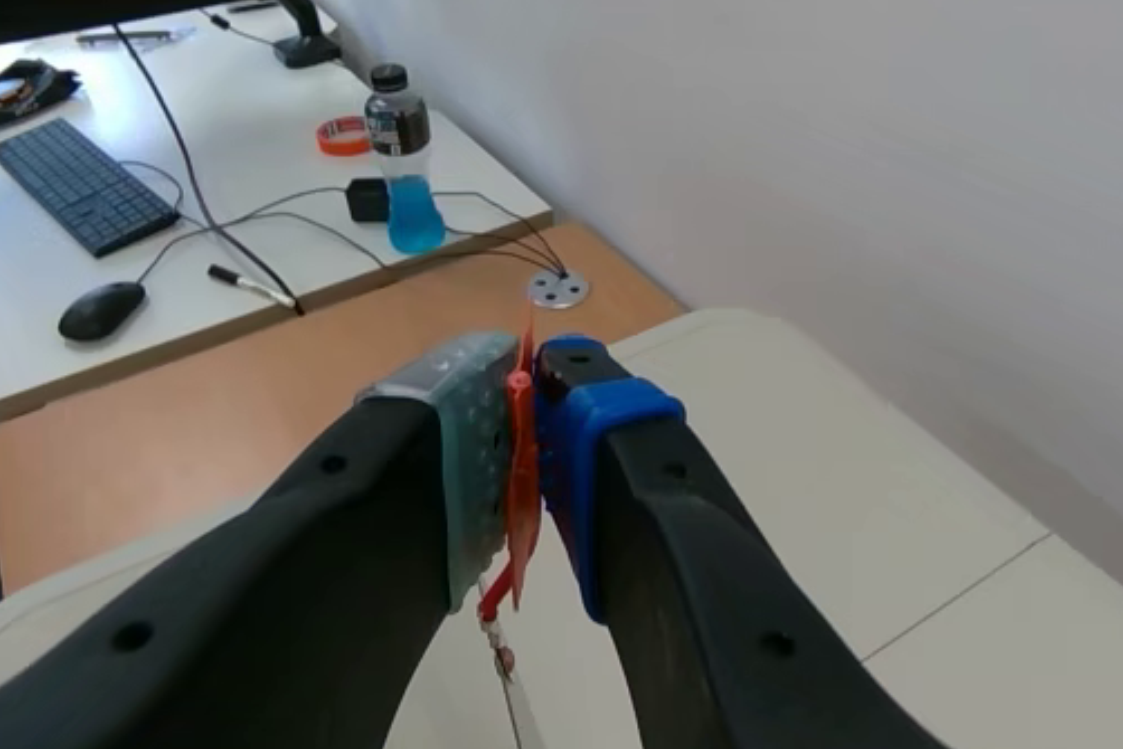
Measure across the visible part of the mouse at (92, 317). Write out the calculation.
True size: about 9.9 cm
Endpoints: (64, 336), (143, 284)
Size in the image = sqrt((143 - 64)^2 + (336 - 284)^2) = 95 px
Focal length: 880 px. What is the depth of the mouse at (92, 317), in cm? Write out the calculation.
Distance = focal length * true size / size in the image = 880 * 9.9 / 95 = 91.7 cm
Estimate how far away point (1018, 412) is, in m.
0.65
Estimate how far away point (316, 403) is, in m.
0.88
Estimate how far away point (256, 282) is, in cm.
101.2
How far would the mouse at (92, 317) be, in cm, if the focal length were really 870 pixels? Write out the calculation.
Distance = focal length * true size / size in the image = 870 * 9.9 / 95 = 90.7 cm
